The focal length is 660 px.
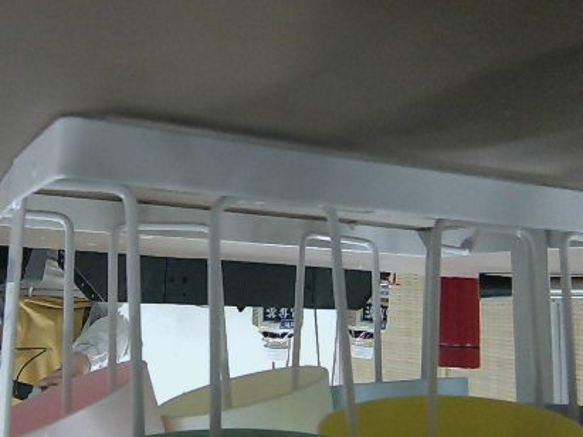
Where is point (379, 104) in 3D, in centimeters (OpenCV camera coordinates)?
(1.8, -2.3, 13.5)

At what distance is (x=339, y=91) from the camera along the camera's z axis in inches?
5.05

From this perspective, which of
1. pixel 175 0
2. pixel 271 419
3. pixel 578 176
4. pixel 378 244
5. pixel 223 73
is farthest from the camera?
pixel 378 244

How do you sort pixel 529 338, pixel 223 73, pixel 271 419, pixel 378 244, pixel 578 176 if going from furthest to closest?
pixel 378 244, pixel 529 338, pixel 271 419, pixel 578 176, pixel 223 73

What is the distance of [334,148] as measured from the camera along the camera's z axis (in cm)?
17.5

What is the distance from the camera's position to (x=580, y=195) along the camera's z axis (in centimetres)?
22.9

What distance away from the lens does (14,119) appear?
15.1 centimetres

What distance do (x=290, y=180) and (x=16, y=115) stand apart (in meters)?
0.07

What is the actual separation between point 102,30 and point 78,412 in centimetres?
15.4

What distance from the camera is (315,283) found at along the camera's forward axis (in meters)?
0.77

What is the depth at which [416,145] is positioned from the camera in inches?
6.72

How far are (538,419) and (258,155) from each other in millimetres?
122

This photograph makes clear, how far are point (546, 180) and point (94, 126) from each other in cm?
14.0

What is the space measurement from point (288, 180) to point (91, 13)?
8.5 cm

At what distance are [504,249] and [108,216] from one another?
0.18 meters

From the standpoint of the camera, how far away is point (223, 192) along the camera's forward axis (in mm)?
161

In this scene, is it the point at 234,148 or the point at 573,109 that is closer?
the point at 573,109

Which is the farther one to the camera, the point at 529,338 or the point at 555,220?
the point at 529,338

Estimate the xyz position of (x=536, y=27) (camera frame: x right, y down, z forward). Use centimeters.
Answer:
(3.5, -2.7, 9.8)

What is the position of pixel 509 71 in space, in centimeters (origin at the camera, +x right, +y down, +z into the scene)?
(3.7, -2.5, 11.6)

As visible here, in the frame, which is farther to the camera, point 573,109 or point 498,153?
point 498,153

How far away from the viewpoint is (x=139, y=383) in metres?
0.17

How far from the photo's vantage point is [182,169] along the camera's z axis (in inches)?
6.12
